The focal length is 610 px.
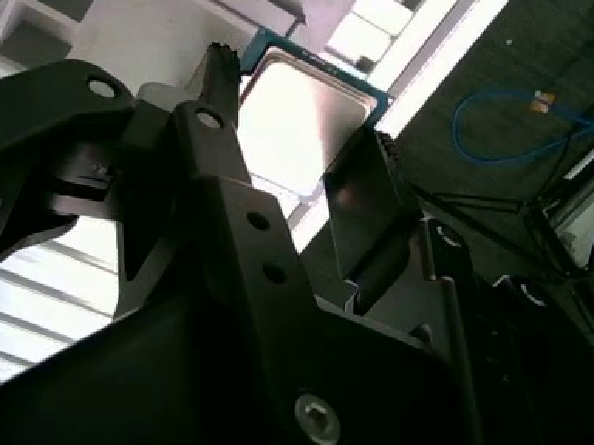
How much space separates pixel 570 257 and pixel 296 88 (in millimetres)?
1193

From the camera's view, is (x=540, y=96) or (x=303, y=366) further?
(x=540, y=96)

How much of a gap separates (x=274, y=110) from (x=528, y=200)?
1.449 m

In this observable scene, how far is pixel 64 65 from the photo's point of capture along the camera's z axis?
0.337ft

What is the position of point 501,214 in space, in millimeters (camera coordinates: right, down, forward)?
(451, -22, 1391)

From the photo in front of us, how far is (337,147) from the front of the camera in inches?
6.09

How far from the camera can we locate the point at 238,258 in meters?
0.079

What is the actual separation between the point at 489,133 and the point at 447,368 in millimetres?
1354

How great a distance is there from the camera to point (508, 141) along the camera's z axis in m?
1.379

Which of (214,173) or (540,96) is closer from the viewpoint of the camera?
(214,173)

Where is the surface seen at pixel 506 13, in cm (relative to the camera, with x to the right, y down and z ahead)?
(40.8, -40.9, 118.6)

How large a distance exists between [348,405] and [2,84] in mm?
70

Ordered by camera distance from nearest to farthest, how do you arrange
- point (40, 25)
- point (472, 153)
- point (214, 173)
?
point (214, 173), point (40, 25), point (472, 153)

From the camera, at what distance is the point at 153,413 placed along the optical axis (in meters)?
0.064

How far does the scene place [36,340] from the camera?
1.430 ft

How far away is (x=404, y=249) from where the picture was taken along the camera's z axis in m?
0.127

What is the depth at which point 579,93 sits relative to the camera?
51.54 inches

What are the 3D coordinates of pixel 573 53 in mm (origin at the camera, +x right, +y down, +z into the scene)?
(559, -345, 1249)

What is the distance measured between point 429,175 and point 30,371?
55.39 inches

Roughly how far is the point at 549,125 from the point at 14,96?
1.412 metres

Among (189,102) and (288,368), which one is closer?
(288,368)

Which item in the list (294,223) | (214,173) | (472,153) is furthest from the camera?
(472,153)

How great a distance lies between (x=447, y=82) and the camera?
4.186ft
